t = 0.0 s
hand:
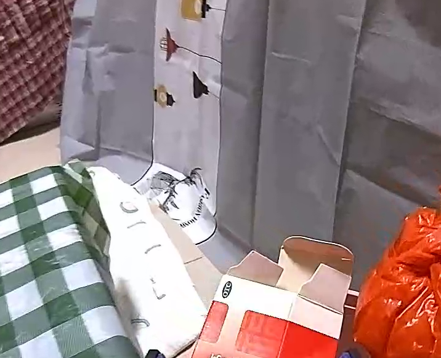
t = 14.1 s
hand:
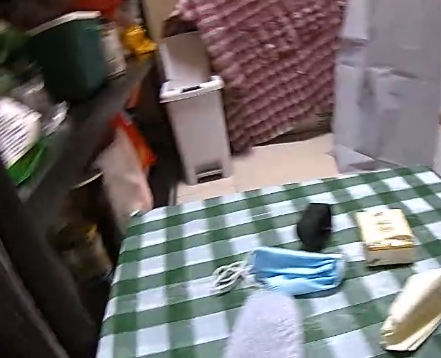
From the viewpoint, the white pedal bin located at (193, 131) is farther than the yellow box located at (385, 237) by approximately 875 mm.
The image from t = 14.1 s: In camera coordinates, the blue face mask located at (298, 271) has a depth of 352 mm.
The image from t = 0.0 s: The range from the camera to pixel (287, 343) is 127 mm.
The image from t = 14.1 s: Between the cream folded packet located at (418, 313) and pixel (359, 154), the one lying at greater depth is pixel (359, 154).
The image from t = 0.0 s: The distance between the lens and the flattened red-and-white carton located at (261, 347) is 126 mm.
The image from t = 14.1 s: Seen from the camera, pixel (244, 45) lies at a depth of 1306 mm.
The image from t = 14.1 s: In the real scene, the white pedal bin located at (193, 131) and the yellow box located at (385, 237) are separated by 936 mm, point to point.
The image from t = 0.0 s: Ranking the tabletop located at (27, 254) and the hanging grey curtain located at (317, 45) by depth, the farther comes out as the hanging grey curtain.
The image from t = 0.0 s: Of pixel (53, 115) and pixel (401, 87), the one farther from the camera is pixel (53, 115).
